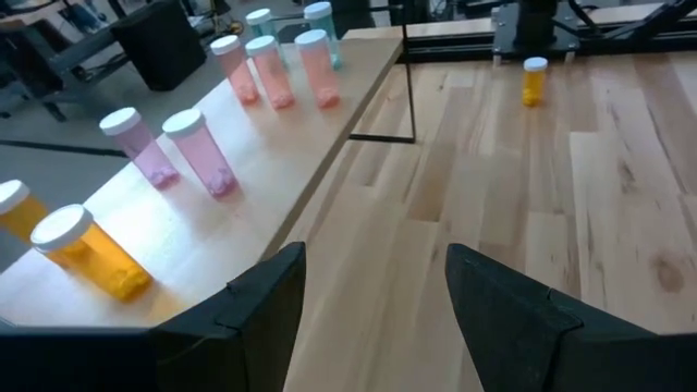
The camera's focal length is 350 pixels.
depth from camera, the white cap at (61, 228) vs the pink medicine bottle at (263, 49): closer
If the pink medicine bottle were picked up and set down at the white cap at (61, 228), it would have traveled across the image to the left.
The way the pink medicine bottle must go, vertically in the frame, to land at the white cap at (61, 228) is down.
